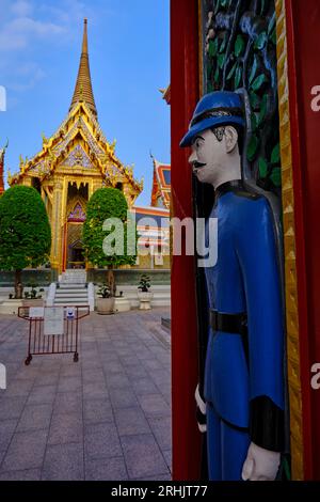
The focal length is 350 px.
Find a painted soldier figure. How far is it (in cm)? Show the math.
Location: (238, 303)
Endpoints: (222, 92), (251, 476)
Size in pixels = √((251 - 222)² + (476 - 92)²) = 385 px
True size ≈ 99.6 cm
Distance = focal length × true size / size in pixels = 350 × 99.6 / 385 = 90.5 cm
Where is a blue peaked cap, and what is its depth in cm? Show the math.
Location: (214, 113)
Endpoints: (180, 142), (240, 97)
Size in pixels = √((240 - 180)² + (142 - 97)²) = 75 px
True size ≈ 20.5 cm
Distance = focal length × true size / size in pixels = 350 × 20.5 / 75 = 95.7 cm
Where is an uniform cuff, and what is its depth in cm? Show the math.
Location: (267, 424)
Endpoints: (259, 396), (273, 451)
Size in pixels = √((273 - 259)² + (451 - 396)²) = 57 px
True size ≈ 13.0 cm
Distance = focal length × true size / size in pixels = 350 × 13.0 / 57 = 79.8 cm
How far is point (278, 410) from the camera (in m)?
0.817
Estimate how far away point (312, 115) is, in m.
0.765
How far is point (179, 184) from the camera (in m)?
1.287
